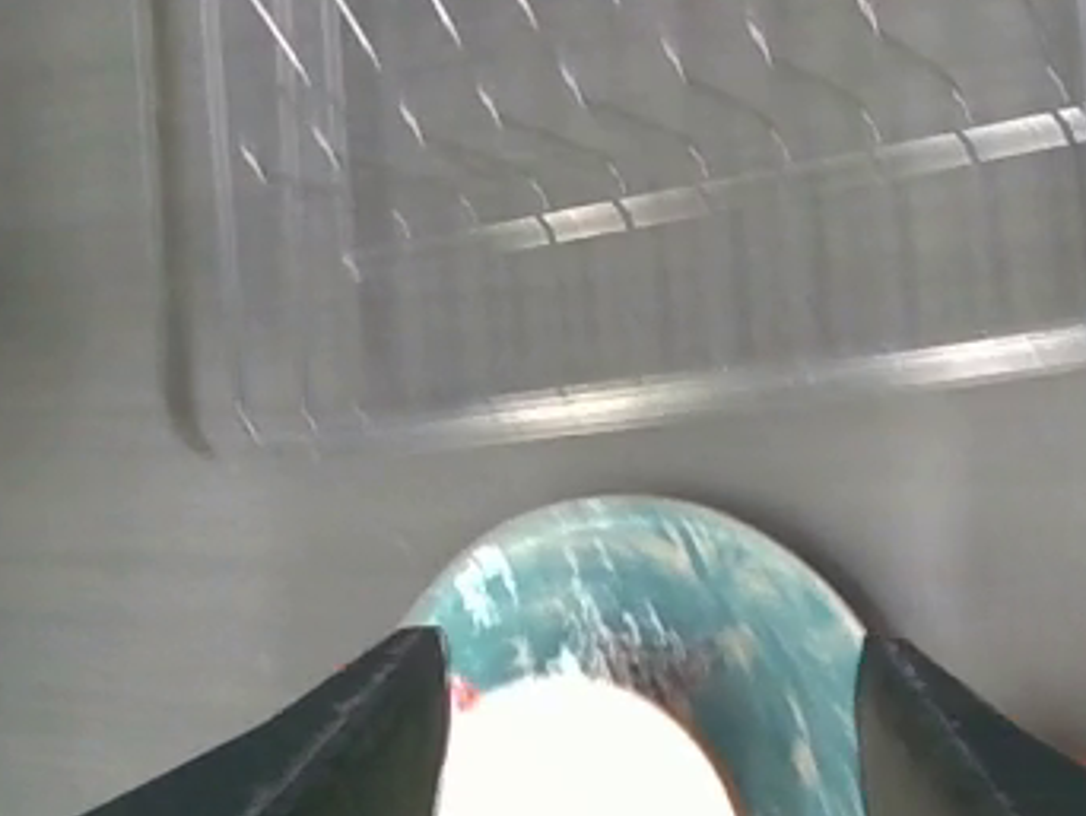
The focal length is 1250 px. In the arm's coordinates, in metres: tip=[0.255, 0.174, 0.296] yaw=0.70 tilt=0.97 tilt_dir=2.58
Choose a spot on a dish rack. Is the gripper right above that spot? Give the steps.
Dish rack: at (646, 90)
Going straight down, the gripper lands at: (1006, 588)
Gap right in the picture ~ -0.130 m
Gap up in the picture ~ 0.180 m
Picture right, in the arm's axes = (cos(yaw), sin(yaw)) = (cos(0.70), sin(0.70)) = (0.765, 0.644)
Picture up, in the arm's axes = (-sin(yaw), cos(yaw)) = (-0.644, 0.765)
Move = gap right * picture right + gap up * picture up = -0.130 * (0.765, 0.644) + 0.180 * (-0.644, 0.765) = (-0.215, 0.054) m
New position = tip + move = (0.255, 0.174) + (-0.215, 0.054) = (0.040, 0.228) m
Distance to move = sqrt((-0.215)**2 + 0.054**2) = 0.222 m
Lined up (within 0.02 m)? 0.222 >= 0.02, so no
